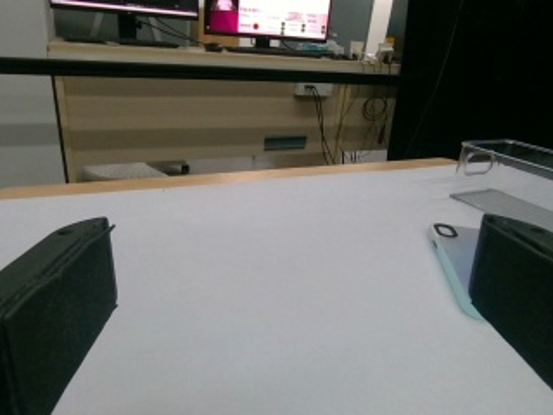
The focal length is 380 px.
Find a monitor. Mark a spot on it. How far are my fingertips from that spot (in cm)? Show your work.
Where the fingertips would meet: at (284, 232), depth ≈ 11.4 cm
Monitor: at (284, 21), depth ≈ 177.7 cm
Ahead = object depth - fingertip depth = 177.7 - 11.4 = 166.3 cm
Right of the fingertips ≈ 14.0 cm
Down from the fingertips ≈ -89.2 cm
Straight-line distance = √(ahead² + right² + down²) = √(166.3² + 14.0² + (-89.2)²) = 189.2 cm
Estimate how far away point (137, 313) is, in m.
0.249
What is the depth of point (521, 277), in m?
0.079
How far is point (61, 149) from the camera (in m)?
1.304
